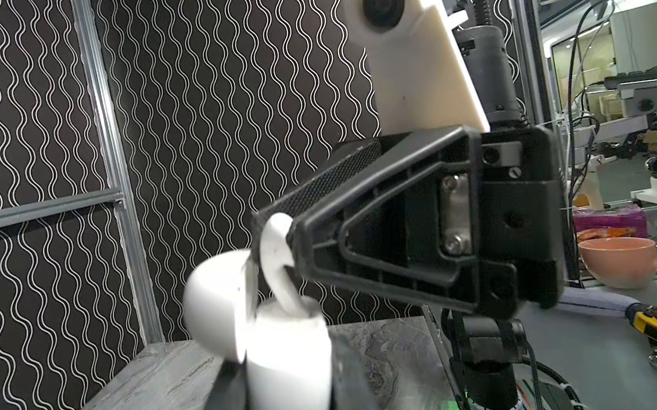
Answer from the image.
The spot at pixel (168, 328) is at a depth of 92 cm.
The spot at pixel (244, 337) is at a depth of 8 cm.
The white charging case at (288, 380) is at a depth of 7 cm.
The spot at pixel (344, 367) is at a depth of 8 cm.
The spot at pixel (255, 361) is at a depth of 7 cm.
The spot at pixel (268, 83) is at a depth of 75 cm.
